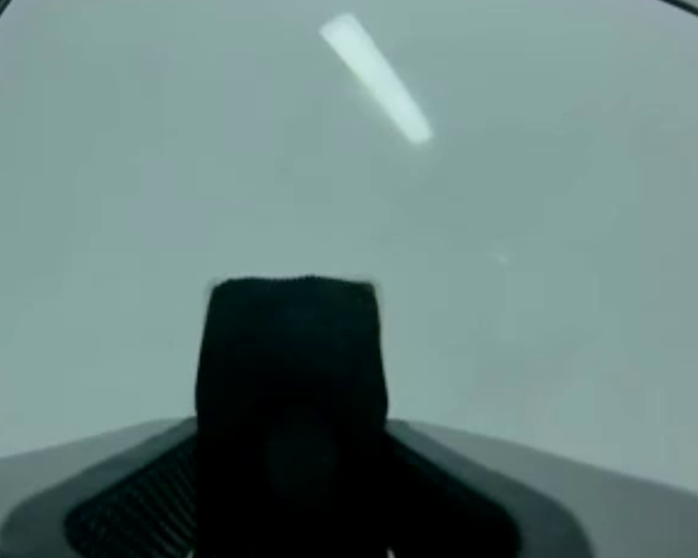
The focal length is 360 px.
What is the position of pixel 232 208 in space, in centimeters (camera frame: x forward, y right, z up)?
(16.2, -5.5, 3.3)

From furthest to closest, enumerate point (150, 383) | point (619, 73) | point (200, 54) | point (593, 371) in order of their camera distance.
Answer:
point (619, 73) > point (200, 54) > point (593, 371) > point (150, 383)

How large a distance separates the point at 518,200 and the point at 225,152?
6.01 inches

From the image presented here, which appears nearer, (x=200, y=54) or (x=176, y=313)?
(x=176, y=313)

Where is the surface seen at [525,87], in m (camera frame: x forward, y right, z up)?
(0.200, 0.114, 0.115)

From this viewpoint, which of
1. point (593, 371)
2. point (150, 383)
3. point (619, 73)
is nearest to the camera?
point (150, 383)

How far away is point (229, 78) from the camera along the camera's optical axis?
0.591 feet

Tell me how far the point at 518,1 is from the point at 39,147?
1.159 ft

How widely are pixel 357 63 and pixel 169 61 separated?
116 mm

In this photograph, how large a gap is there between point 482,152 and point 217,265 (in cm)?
14.7

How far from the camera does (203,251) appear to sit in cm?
15.5

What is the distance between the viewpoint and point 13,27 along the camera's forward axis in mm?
178

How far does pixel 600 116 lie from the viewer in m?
0.203

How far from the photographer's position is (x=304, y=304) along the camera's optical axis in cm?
10.0

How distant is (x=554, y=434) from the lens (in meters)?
0.153

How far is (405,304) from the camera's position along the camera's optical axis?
16.0cm

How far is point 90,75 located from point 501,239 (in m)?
0.262

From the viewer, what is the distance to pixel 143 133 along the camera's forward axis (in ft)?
0.546

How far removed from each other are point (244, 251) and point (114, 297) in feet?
0.213

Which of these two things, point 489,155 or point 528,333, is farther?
point 489,155

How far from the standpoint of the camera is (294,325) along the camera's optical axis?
0.323ft

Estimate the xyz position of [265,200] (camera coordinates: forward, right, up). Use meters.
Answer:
(0.165, -0.039, 0.037)

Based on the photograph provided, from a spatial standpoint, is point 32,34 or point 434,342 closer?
point 434,342
